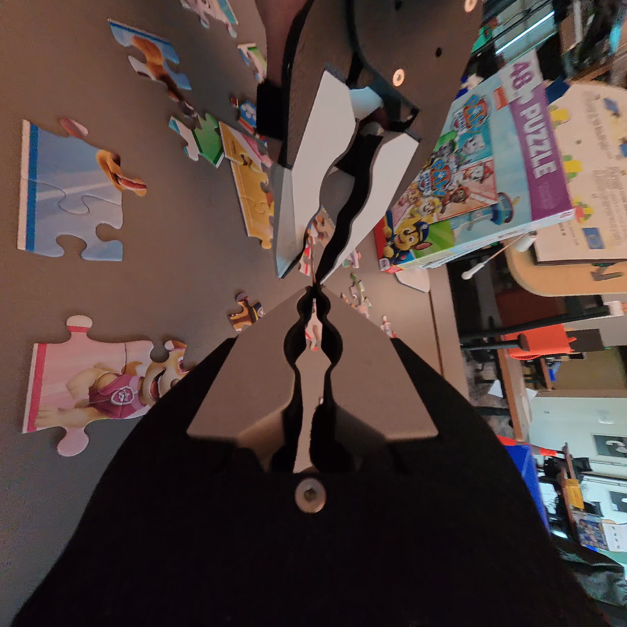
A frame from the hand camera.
Prompt: Nearer to camera: the point at <510, 149>, or the point at <21, 403>?
Response: the point at <21, 403>

Prompt: How far is the point at <172, 40> from where the picture was taken? Spell it out.
Response: one hundred ninety-nine millimetres

Prompt: Measure the point at <172, 40> to the point at <560, 104>, straight line. Spell it out.
Response: five hundred nineteen millimetres

Prompt: Give me the direct distance from the point at <510, 149> to the point at <592, 46>. Spell it out.
Response: eight thousand one hundred eighty-nine millimetres

Prompt: How long would a straight line from the point at <21, 403> to the point at <597, 303> be? Spell it out.
Response: one thousand five hundred forty-six millimetres

